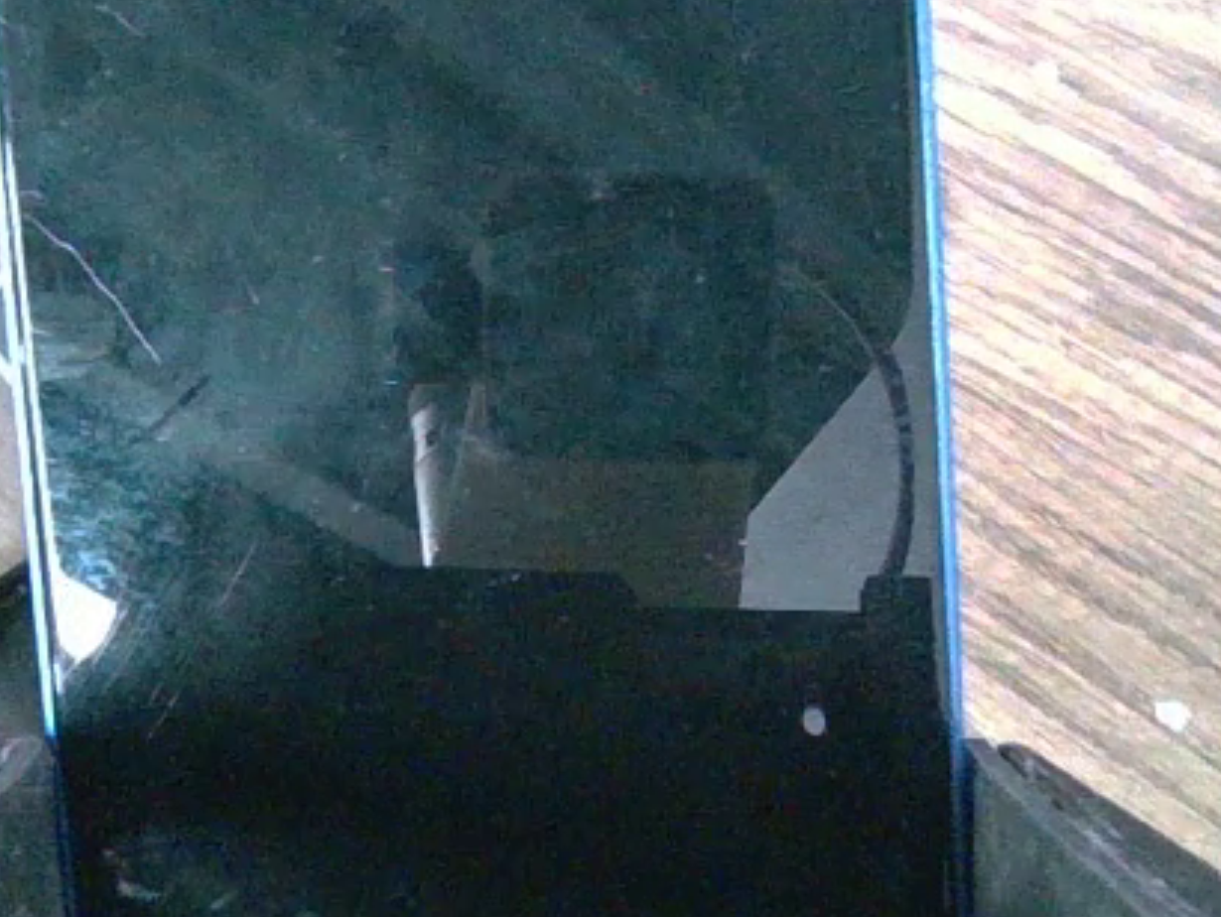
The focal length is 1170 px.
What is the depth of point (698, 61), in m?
0.084
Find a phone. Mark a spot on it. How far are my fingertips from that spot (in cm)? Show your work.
Where the fingertips would meet: pixel (510, 812), depth ≈ 9.5 cm
Phone: pixel (469, 147), depth ≈ 8.6 cm
Forward = object depth - fingertip depth = 8.6 - 9.5 = -0.9 cm
Right of the fingertips ≈ -0.3 cm
Down from the fingertips ≈ -5.3 cm
Total distance = √(forward² + right² + down²) = √((-0.9)² + (-0.3)² + (-5.3)²) = 5.4 cm
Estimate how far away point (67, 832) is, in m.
0.091
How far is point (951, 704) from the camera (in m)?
0.086
